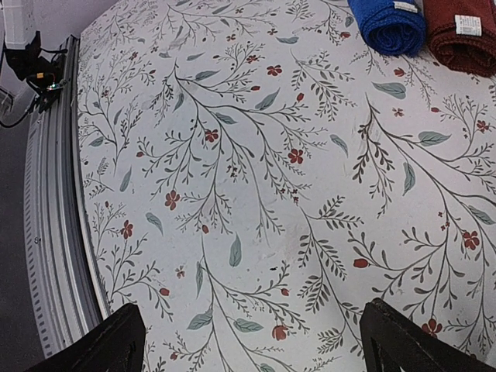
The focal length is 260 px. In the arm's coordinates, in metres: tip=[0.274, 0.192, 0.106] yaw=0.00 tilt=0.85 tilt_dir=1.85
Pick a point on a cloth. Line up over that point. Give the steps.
Cloth: at (393, 31)
Where the gripper would land: (292, 299)
Offset right in the picture ≈ 0.124 m
Offset up in the picture ≈ 0.218 m
Picture right, in the arm's axes = (cos(yaw), sin(yaw)) = (cos(0.00), sin(0.00)) = (1.000, 0.000)
Picture up, in the arm's axes = (-sin(yaw), cos(yaw)) = (0.000, 1.000)
Move = offset right × picture right + offset up × picture up = 0.124 × (1.000, 0.000) + 0.218 × (0.000, 1.000) = (0.124, 0.218) m
New position = tip + move = (0.274, 0.192) + (0.124, 0.218) = (0.398, 0.410) m
Distance to move = √(0.124² + 0.218²) = 0.251 m
Lined up to begin with (within 0.02 m)? 0.251 ≥ 0.02, so no
